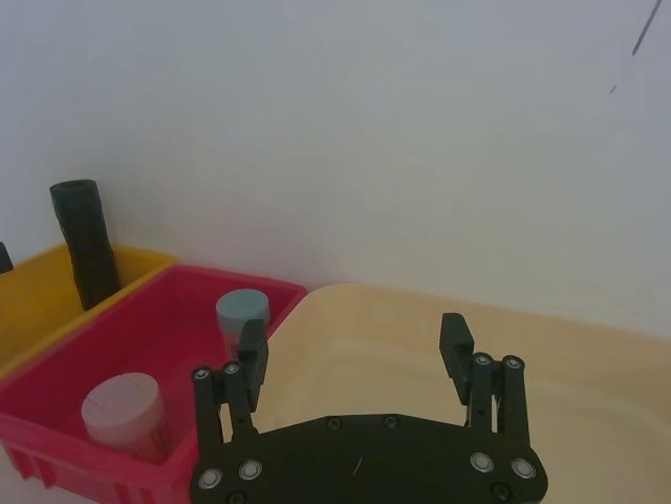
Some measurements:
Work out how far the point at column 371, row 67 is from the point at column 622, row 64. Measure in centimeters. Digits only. 18.8
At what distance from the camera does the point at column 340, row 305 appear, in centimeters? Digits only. 44.2
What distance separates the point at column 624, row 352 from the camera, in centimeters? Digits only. 37.6
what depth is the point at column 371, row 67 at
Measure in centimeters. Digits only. 35.5
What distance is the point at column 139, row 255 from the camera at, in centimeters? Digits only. 51.4
